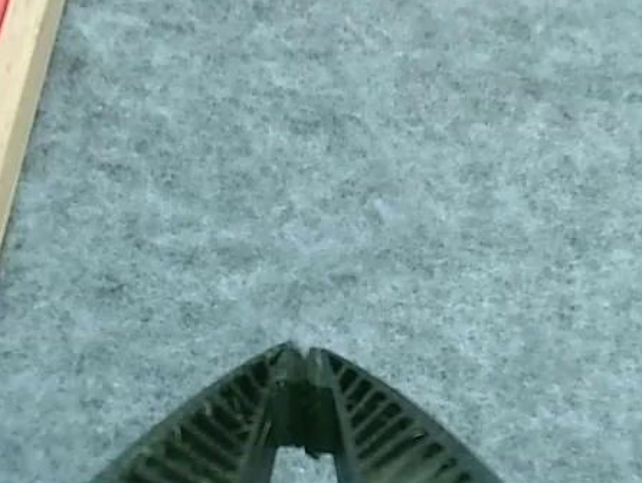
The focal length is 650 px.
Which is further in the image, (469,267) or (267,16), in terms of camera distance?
(267,16)

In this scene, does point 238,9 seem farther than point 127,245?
Yes

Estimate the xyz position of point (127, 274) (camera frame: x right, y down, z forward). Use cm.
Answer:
(-4.5, 0.8, 15.5)

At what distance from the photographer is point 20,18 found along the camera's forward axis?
16.5 cm

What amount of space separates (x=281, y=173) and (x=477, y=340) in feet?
0.20

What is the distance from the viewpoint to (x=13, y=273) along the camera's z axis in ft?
0.51

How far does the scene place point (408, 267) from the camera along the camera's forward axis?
15.5 cm

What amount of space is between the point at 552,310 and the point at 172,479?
0.324 feet

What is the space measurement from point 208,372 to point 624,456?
0.311 ft

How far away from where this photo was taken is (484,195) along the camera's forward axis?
161 millimetres

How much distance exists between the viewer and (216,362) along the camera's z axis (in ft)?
0.49

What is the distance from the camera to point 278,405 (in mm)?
109

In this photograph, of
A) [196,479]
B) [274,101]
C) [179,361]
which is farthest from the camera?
[274,101]

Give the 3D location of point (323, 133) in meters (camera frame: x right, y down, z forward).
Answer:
(0.001, -0.028, 0.166)

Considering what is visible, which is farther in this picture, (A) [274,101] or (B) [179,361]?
(A) [274,101]

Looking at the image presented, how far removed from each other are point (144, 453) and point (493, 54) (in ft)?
0.44

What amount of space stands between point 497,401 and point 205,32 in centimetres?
12.0

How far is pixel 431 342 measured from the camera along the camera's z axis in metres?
0.15

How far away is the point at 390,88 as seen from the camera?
17.0 cm

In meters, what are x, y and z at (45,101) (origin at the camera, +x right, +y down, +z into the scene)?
(-0.070, -0.035, 0.169)

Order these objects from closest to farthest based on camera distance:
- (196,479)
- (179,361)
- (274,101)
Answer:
(196,479)
(179,361)
(274,101)

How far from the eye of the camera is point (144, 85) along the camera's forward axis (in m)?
0.17

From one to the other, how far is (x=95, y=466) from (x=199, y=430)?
0.06 metres
